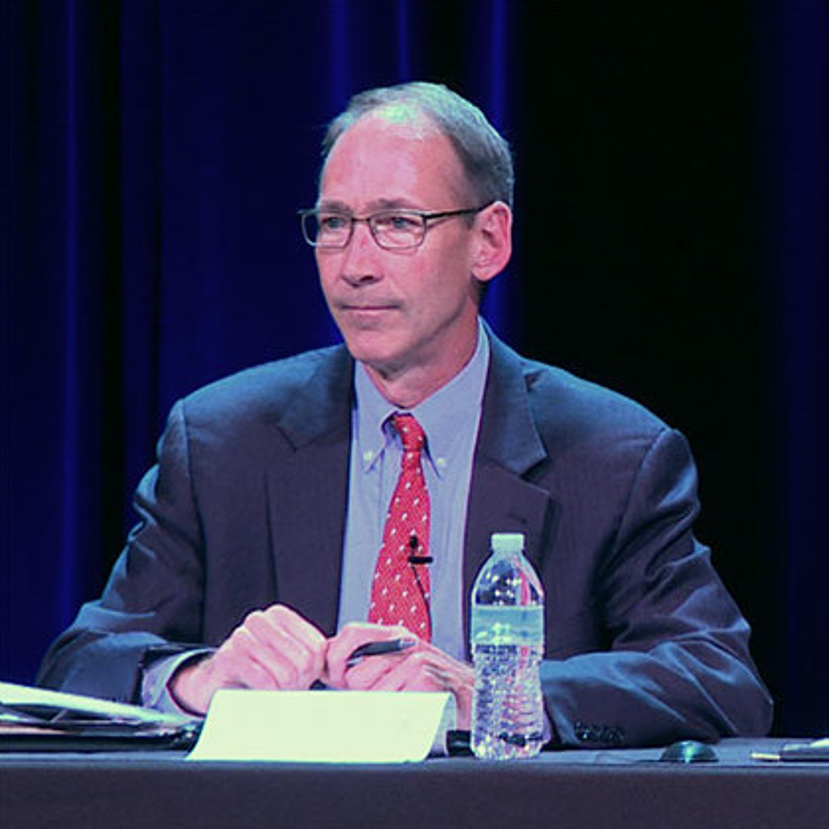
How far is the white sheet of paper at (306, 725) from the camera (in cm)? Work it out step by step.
Edge pixels: (202, 725), (450, 725)
True size: about 18.9 cm
Apparent size = 450 - 202 = 248 px
Focal length: about 7830 px
Distance from the camera = focal length * true size / apparent size = 7830 * 18.9 / 248 = 596.7 cm
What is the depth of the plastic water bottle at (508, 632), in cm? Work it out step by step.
Edge pixels: (508, 532), (508, 759)
True size: about 17.8 cm
Apparent size = 759 - 532 = 227 px
Distance from the camera = focal length * true size / apparent size = 7830 * 17.8 / 227 = 614.0 cm
